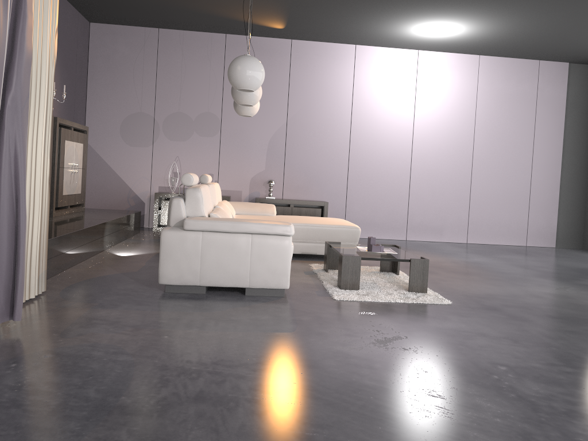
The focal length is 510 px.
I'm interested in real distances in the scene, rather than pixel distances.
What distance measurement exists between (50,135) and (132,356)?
173 cm

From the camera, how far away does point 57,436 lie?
160 cm

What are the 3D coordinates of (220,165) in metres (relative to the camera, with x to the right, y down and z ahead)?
(-1.12, -0.46, 7.76)

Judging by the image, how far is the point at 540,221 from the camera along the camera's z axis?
8.25 m

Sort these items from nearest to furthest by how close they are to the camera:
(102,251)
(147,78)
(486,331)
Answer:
(486,331)
(102,251)
(147,78)

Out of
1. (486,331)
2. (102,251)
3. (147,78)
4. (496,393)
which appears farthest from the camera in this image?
(147,78)

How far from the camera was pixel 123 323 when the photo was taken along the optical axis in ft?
9.24

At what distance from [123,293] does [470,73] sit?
6589mm

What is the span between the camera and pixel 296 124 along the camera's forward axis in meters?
7.84

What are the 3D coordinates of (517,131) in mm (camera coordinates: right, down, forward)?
(3579, -1029, 8159)

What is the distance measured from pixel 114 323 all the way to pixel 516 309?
2.78 meters

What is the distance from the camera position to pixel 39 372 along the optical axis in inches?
82.1

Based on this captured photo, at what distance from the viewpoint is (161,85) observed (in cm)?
764

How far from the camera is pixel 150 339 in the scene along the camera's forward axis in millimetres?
2572

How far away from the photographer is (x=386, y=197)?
801 cm

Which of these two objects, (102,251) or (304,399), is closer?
(304,399)

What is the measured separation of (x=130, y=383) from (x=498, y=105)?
756 cm

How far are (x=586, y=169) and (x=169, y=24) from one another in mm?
6964

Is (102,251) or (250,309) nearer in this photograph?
(250,309)

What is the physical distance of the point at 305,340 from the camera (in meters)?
2.71

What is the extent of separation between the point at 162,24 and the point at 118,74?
999 millimetres

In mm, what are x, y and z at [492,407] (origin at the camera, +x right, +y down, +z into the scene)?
(781, 835, 1997)

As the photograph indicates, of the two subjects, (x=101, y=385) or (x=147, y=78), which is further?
(x=147, y=78)
